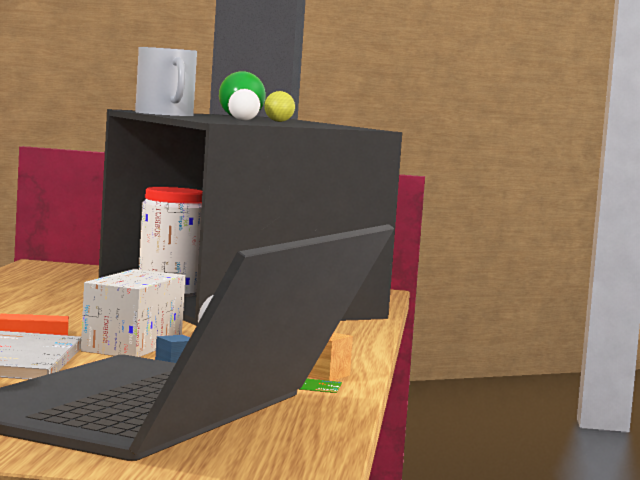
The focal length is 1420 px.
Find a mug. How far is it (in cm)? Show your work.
Location: (166, 81)
Opposite edges: (164, 114), (167, 49)
Size in the image = √((167 − 164)² + (114 − 49)²) = 65 px
Physical size ≈ 9.0 cm
Depth = focal length × physical size ÷ size in the image = 1420 × 9.0 ÷ 65 = 196.6 cm
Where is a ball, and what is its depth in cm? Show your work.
Location: (279, 106)
Opposite edges: (269, 96), (289, 116)
Size in the image = √((289 − 269)² + (116 − 96)²) = 28 px
Physical size ≈ 4.0 cm
Depth = focal length × physical size ÷ size in the image = 1420 × 4.0 ÷ 28 = 202.9 cm
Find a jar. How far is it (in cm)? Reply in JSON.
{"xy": [172, 233], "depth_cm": 193.3}
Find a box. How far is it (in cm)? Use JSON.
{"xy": [131, 312], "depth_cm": 156.3}
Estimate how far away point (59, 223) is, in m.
2.259
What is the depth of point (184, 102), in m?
1.972
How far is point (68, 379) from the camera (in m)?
1.392
